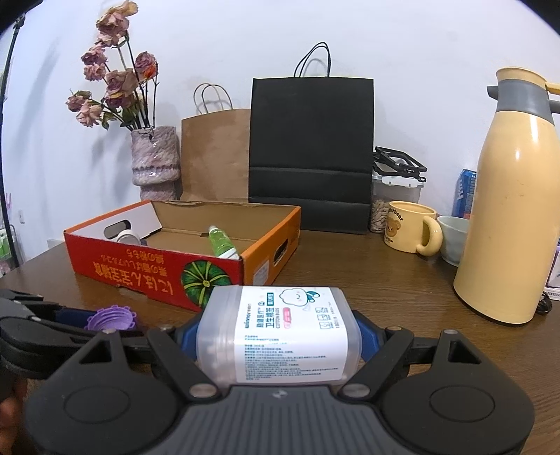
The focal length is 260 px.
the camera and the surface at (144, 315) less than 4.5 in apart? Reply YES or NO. NO.
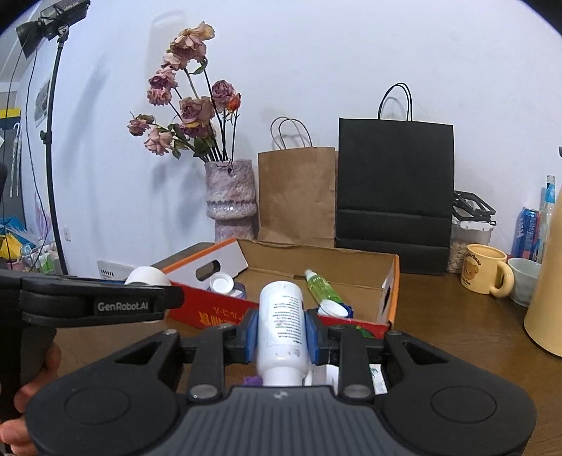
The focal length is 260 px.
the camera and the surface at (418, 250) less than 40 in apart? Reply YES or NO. YES.
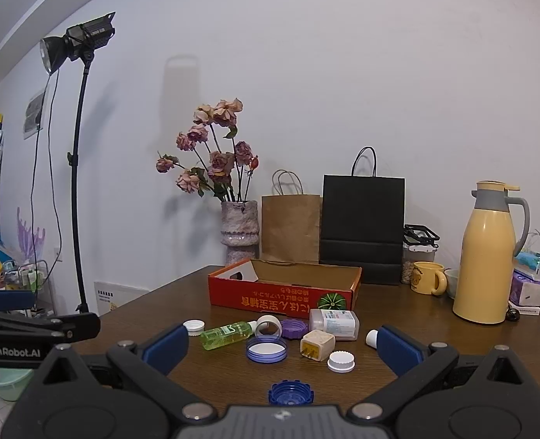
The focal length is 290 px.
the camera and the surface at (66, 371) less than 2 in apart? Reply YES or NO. NO.
